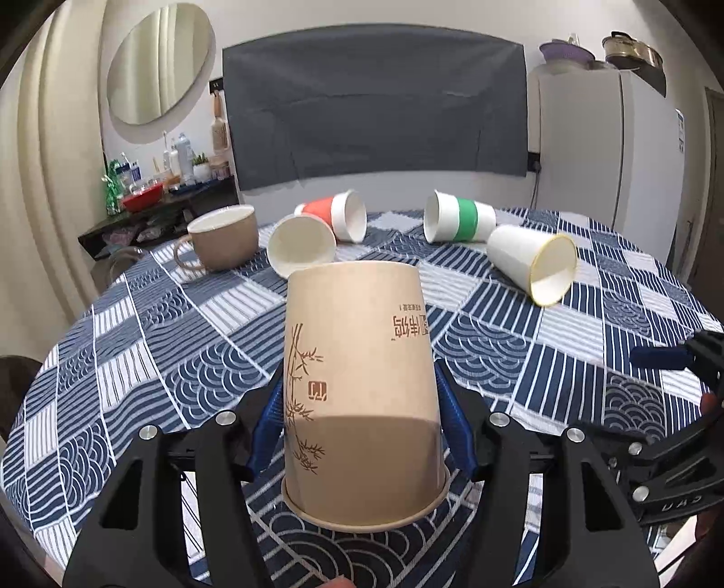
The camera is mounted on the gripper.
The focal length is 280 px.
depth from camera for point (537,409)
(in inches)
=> I'd estimate 5.8 inches.
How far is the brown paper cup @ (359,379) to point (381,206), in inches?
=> Close to 39.6 inches.
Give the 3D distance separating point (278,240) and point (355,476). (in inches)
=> Around 10.3 inches.
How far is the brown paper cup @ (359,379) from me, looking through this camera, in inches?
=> About 3.1 inches from the camera.
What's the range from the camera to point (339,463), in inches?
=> I'd say 2.9 inches.
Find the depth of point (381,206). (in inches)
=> I'd say 40.0 inches.
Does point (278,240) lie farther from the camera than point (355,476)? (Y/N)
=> Y
